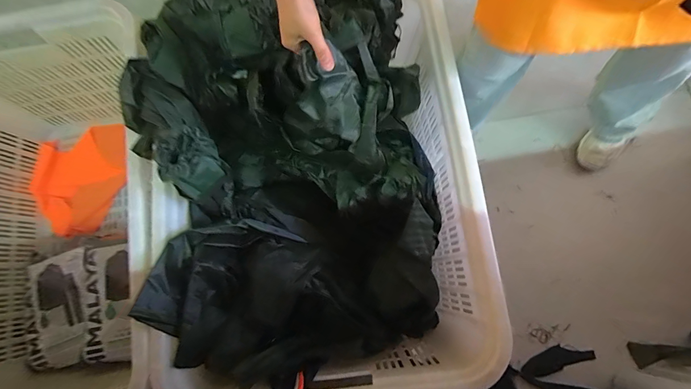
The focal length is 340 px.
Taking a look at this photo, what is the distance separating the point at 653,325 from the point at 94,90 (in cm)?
161.2

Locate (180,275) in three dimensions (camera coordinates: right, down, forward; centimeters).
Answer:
(-28.9, 14.2, 59.6)

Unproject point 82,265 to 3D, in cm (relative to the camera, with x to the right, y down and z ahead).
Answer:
(-64.9, 17.6, 83.7)

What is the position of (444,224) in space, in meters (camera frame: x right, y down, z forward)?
(0.209, 0.063, 0.721)

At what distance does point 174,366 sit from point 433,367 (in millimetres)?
438

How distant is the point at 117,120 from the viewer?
1004 mm

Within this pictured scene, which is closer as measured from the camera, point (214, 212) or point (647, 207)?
point (214, 212)

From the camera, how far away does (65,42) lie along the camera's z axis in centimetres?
73.6

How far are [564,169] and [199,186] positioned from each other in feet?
3.167

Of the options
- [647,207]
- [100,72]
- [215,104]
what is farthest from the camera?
[647,207]

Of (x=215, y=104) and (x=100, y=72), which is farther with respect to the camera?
(x=100, y=72)

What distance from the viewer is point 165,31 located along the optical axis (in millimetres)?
626

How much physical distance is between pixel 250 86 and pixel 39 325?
84.2cm

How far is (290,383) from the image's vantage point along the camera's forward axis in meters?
0.601

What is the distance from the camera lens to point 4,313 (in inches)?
33.37

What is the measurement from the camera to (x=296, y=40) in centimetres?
47.0

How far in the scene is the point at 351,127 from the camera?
1.998 feet

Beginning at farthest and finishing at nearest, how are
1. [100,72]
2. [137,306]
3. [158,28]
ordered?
[100,72], [158,28], [137,306]

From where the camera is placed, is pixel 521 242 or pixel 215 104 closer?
pixel 215 104

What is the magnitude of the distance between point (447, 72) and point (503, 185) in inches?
18.12

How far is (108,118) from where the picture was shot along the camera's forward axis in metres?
0.986

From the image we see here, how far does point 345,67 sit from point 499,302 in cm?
45.5

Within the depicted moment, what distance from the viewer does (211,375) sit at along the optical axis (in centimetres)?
60.7
